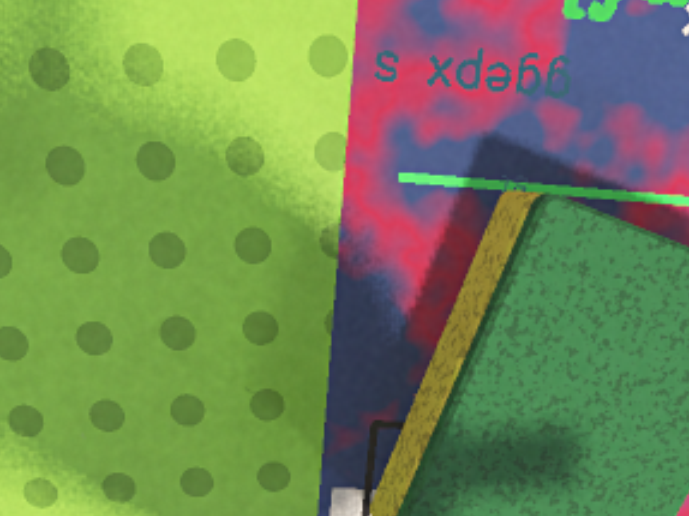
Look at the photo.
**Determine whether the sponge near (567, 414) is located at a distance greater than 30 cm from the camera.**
No

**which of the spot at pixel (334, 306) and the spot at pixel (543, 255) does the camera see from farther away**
spot at pixel (334, 306)

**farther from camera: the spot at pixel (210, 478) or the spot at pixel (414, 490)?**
spot at pixel (210, 478)

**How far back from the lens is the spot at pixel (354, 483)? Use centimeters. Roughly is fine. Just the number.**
15

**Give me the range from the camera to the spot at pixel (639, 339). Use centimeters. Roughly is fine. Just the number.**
12

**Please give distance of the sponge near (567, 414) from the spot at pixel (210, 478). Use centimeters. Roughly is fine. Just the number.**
9

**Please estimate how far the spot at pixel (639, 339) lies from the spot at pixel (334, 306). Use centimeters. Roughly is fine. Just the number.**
6

